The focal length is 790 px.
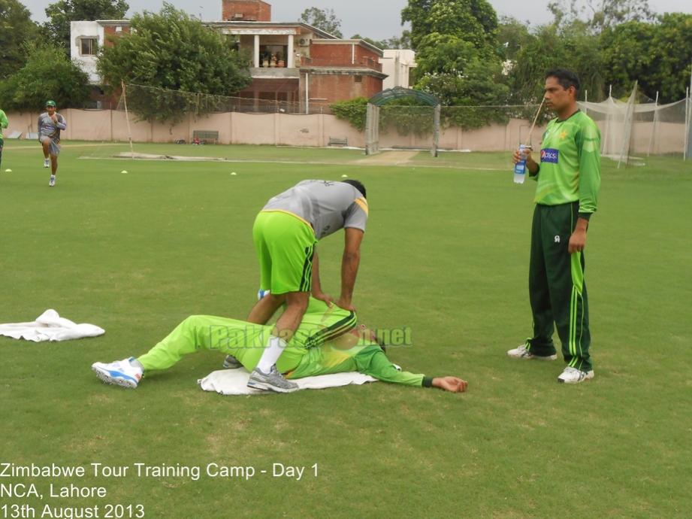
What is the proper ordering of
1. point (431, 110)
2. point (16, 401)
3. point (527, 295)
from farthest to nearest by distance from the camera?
point (431, 110) → point (527, 295) → point (16, 401)

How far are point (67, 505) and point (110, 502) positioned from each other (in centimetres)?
21

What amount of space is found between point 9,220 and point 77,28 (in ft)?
182

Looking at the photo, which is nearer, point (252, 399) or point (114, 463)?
point (114, 463)

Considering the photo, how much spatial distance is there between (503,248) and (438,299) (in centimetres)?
366

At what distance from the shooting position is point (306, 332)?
18.8 feet

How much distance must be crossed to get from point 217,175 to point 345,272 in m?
19.1

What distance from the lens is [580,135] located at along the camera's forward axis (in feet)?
19.3

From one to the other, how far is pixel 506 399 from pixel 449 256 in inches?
218

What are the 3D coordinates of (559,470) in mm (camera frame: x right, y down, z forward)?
(1197, 1182, 4414)

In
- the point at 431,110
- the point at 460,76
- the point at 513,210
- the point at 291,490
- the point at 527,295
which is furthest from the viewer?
the point at 460,76

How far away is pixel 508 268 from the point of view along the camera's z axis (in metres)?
10.3

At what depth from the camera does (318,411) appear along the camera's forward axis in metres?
5.18

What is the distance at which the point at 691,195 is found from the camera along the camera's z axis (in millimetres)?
20047

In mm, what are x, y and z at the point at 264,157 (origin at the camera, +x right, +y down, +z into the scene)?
(-3737, -4646, 35906)

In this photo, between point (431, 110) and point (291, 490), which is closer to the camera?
point (291, 490)

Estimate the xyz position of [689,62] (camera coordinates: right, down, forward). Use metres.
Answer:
(22.50, -12.87, 51.56)

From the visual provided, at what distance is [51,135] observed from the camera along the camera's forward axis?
783 inches

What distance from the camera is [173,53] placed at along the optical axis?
53062 millimetres

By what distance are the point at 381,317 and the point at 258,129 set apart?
1729 inches

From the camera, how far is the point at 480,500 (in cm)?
404

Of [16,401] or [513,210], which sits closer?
[16,401]

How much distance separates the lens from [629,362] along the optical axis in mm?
6434
